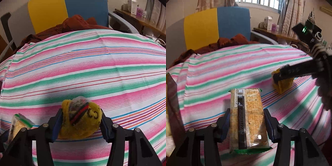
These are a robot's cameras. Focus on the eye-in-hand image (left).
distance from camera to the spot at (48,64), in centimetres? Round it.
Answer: Depth: 19 centimetres.
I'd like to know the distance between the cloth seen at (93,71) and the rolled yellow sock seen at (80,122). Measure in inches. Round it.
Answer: Roughly 4 inches.
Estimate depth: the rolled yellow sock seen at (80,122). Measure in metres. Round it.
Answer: Somewhere near 0.09 metres.
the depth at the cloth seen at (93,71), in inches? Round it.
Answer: Looks like 7 inches.
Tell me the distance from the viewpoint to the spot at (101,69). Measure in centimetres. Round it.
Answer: Roughly 17 centimetres.
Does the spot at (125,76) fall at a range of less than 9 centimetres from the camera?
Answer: no
